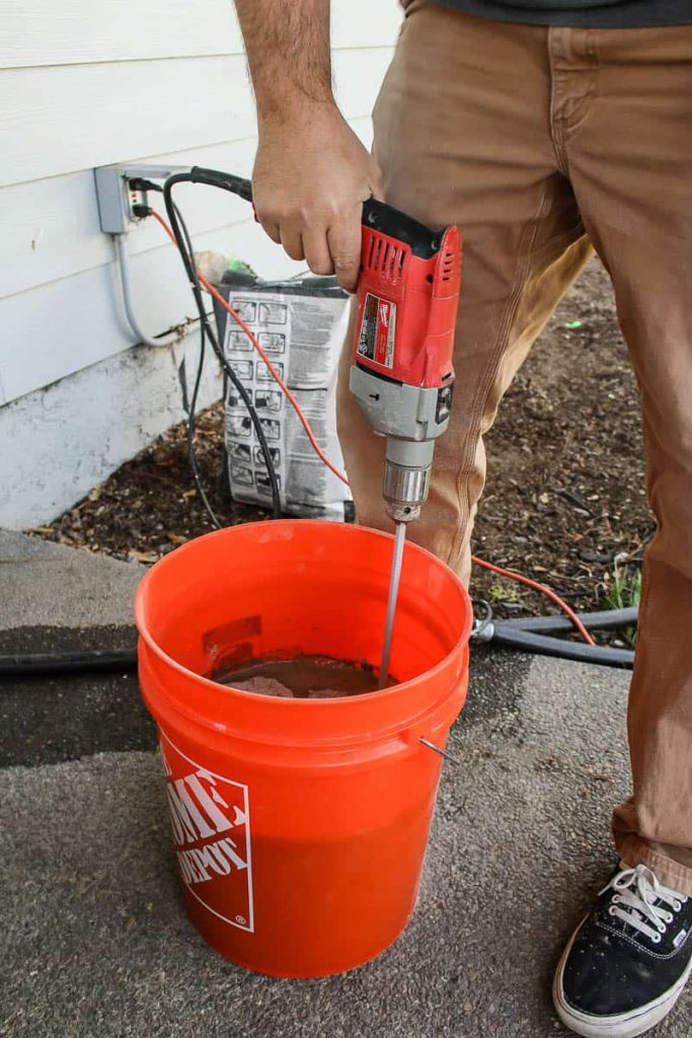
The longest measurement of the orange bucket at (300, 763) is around 0.4 m.
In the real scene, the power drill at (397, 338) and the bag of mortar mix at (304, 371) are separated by 0.7 m, point to point.
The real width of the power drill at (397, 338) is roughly 0.1 m.
